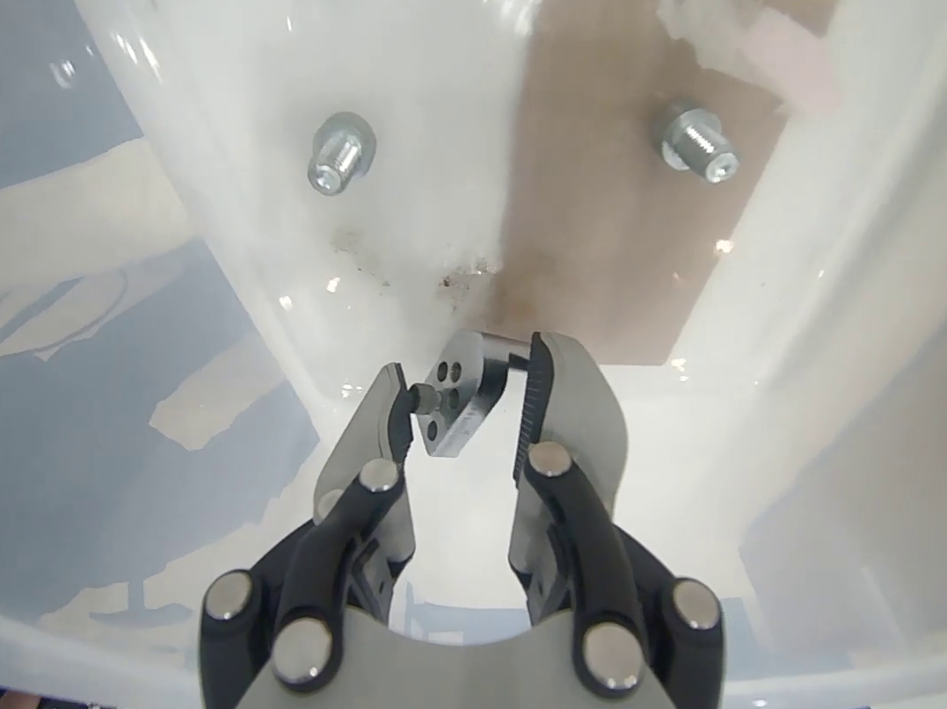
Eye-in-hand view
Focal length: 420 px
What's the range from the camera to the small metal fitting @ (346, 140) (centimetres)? 9 cm
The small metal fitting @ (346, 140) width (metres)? 0.02 m
